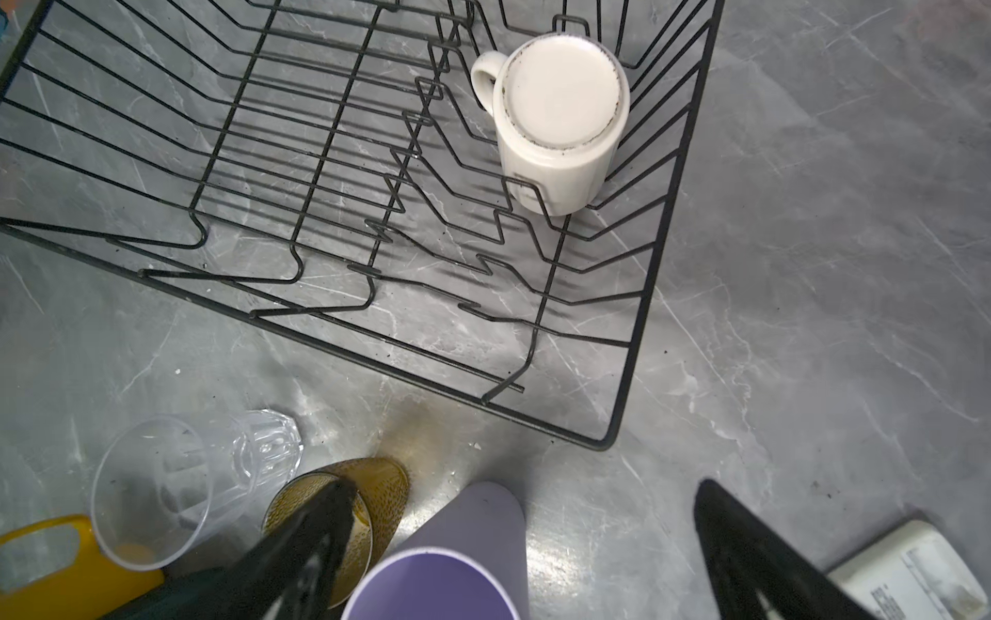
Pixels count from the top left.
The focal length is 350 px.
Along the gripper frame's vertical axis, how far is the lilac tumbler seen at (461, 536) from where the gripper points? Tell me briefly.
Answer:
You'd move 86 mm down.
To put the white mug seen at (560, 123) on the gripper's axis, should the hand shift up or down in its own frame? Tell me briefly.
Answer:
It's up.
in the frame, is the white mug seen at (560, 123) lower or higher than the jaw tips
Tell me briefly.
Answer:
In the frame, the white mug seen at (560, 123) appears higher than the jaw tips.
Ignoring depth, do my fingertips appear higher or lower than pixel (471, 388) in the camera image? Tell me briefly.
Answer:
In the camera image, the fingertips appear lower than pixel (471, 388).
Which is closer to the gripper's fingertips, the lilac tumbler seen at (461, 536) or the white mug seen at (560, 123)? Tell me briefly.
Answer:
Should be the lilac tumbler.
